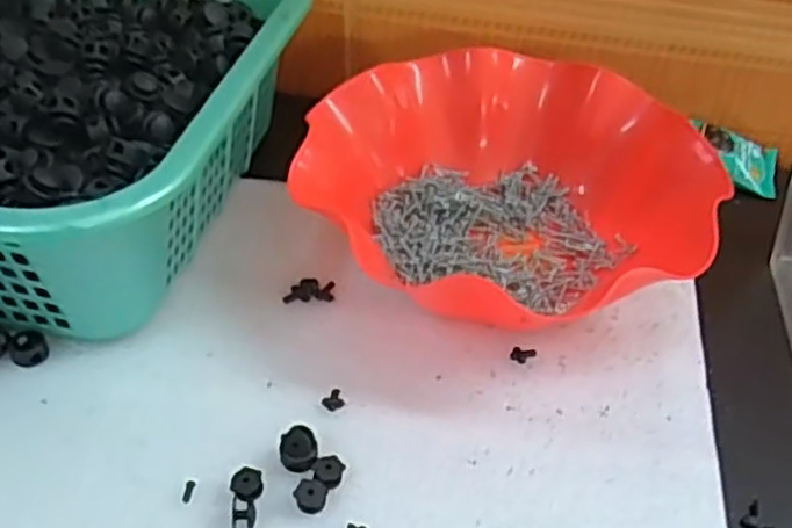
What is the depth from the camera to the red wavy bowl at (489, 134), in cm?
47.9
